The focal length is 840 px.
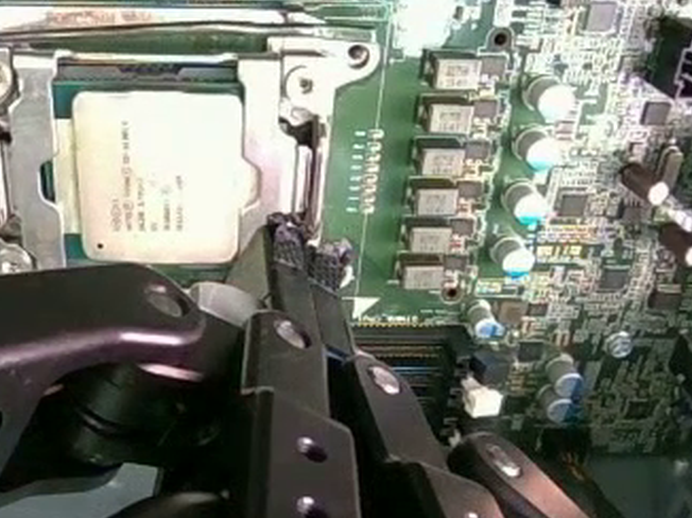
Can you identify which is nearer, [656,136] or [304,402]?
[304,402]

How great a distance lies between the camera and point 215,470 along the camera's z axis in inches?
3.89

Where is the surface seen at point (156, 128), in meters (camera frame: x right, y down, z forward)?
(-0.043, -0.029, 0.188)

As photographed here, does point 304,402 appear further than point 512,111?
No

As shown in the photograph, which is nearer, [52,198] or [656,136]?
[52,198]

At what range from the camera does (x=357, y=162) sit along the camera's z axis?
0.683 ft

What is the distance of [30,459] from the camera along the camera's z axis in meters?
0.10

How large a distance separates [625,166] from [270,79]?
0.302 ft

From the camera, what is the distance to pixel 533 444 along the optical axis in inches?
10.26

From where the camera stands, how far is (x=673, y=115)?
21.6 cm

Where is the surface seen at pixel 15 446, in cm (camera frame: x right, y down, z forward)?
(-4.1, 2.3, 10.0)

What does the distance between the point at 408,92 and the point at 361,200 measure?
28 millimetres

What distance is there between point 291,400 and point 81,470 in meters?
0.03

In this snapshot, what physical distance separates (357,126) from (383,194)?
0.75 inches

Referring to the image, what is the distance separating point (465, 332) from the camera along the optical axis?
23.4 cm

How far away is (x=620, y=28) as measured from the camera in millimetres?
204

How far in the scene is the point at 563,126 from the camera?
0.21 m

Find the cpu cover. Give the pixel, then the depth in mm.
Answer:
(1,158), 187 mm
